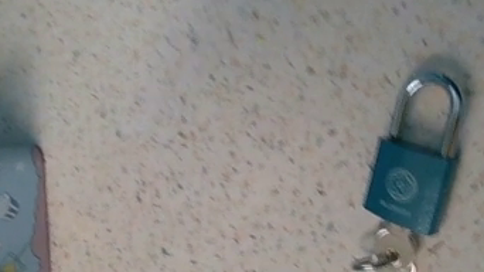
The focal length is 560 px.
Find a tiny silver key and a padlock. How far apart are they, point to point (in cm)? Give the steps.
Tiny silver key: at (394, 267), depth ≈ 18.4 cm
Padlock: at (412, 176), depth ≈ 16.7 cm
Difference in the image plane ≈ 3.2 cm
Depth difference = 18.4 − 16.7 = 1.7 cm
Total distance = √(difference in the image plane² + depth difference²) = √(3.2² + 1.7²) = 3.6 cm
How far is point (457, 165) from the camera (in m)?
0.168
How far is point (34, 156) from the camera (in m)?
0.353
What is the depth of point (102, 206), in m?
0.310
